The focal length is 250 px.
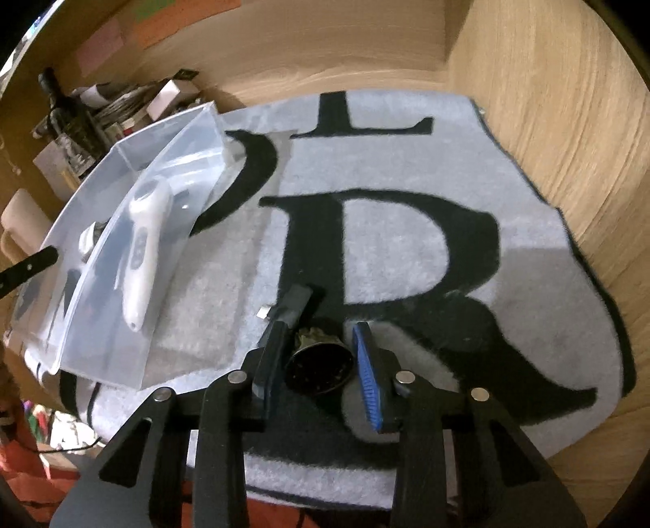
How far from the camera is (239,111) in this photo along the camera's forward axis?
0.337 m

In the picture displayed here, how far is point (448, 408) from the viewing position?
0.207ft

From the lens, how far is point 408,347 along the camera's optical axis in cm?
12.1

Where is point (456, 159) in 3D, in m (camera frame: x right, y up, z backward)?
(0.136, 0.109, -0.204)

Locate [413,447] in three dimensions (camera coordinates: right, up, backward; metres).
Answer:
(0.024, -0.045, -0.049)

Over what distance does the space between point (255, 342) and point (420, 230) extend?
0.130m

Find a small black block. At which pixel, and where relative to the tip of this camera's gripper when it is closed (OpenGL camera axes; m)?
(295, 305), offset (-0.015, 0.016, -0.012)

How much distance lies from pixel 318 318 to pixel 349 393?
4.6 centimetres

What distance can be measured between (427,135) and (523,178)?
11.6 centimetres

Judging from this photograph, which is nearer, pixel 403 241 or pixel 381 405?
pixel 381 405

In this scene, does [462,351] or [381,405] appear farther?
[462,351]

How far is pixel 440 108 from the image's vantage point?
0.822ft

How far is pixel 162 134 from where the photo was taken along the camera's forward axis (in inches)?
8.63

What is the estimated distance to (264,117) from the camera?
1.011 ft

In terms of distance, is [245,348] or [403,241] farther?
[403,241]

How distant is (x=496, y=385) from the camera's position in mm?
97

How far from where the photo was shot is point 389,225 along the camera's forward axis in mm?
171

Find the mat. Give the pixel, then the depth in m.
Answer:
(447, 163), 0.202 m

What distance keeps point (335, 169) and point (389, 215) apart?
7.6 cm
